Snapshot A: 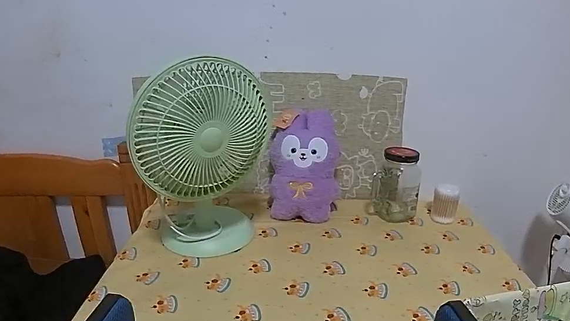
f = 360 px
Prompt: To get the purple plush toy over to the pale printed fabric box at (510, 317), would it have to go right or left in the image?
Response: right

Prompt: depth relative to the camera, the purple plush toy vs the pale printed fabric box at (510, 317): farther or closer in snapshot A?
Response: farther

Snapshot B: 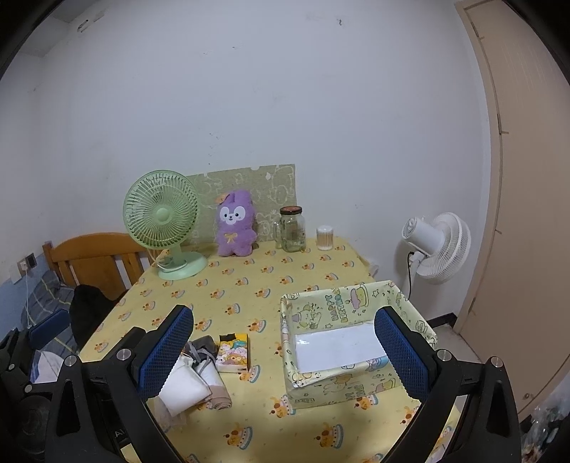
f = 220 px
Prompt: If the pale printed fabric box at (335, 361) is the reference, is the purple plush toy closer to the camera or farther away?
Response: farther

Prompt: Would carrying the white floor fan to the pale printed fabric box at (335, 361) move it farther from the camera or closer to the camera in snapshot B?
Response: closer

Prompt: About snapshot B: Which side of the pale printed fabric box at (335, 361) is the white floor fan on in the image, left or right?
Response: right

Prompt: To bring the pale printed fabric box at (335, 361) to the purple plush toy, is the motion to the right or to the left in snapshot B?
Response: left

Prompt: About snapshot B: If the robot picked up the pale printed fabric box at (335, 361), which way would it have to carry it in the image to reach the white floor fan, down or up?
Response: up

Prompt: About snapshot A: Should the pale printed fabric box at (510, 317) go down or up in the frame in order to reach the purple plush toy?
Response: up

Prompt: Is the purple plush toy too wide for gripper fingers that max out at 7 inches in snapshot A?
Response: no

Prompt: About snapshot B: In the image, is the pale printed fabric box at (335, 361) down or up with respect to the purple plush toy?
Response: down

